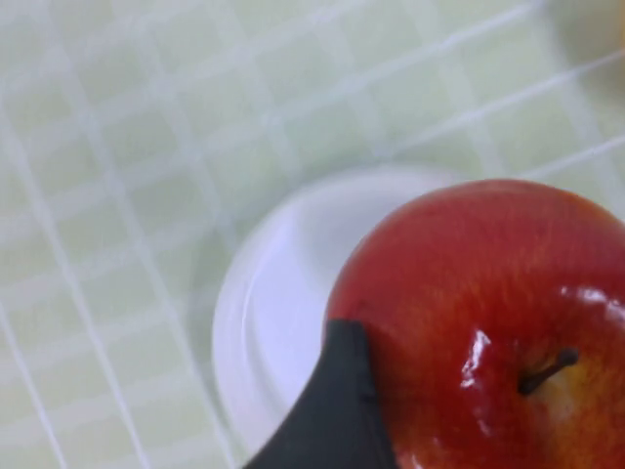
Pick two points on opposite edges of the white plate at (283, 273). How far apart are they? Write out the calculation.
Actual size ~ 14.5 cm
Edge pixels: (218, 393), (385, 166)
Size in pixels = sqrt((385 - 218)**2 + (393 - 166)**2) = 282 px
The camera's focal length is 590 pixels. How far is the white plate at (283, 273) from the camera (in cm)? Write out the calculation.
Depth = focal length * actual size / size in pixels = 590 * 14.5 / 282 = 30.3 cm
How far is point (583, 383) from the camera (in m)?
0.10
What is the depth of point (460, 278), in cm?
10.3
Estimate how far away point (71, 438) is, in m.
0.34
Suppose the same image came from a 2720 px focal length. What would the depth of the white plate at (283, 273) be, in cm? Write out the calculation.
Depth = focal length * actual size / size in pixels = 2720 * 14.5 / 282 = 139.9 cm
